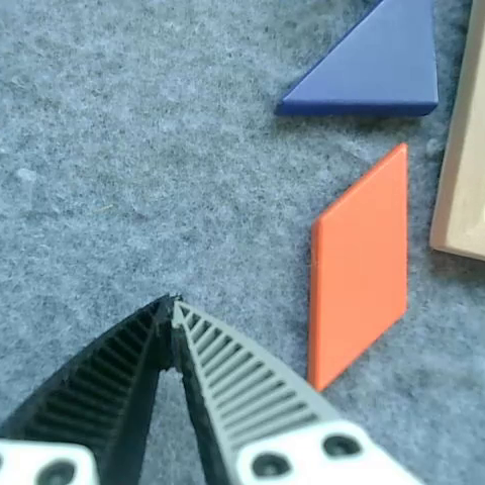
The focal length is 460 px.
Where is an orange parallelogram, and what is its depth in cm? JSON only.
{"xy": [358, 278], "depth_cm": 12.7}
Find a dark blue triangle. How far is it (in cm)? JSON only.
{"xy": [378, 73], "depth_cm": 13.1}
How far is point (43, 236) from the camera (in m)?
0.136
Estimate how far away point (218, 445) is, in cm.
7.9
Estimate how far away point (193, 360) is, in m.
0.101
